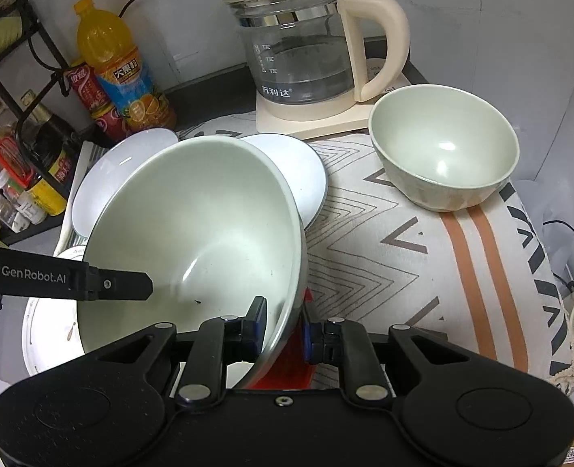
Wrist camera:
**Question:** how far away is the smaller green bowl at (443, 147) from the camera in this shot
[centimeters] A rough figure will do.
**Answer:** Close to 30 centimeters.

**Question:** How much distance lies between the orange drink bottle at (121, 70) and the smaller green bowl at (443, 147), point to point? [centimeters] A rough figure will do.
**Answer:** ~44 centimeters

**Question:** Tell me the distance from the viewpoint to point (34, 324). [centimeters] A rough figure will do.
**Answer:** Close to 30 centimeters.

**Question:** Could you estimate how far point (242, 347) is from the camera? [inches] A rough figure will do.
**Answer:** Looks like 4 inches.

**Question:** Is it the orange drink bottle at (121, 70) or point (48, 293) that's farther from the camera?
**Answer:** The more distant is the orange drink bottle at (121, 70).

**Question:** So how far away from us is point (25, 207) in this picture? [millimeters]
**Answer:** Approximately 401 millimeters.

